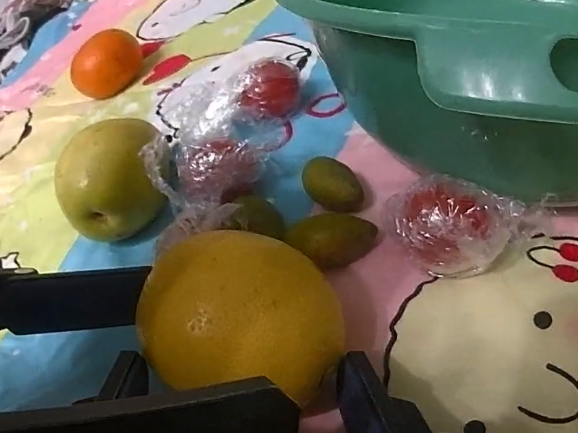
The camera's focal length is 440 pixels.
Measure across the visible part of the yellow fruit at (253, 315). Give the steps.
Real span ≈ 5.6 cm
Edge pixels: (139, 300), (344, 328)
Span in pixels = √((344 − 139)² + (328 − 300)²) = 207 px
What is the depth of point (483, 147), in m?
0.107
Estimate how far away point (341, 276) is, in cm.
14.9
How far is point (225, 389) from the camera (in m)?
0.069
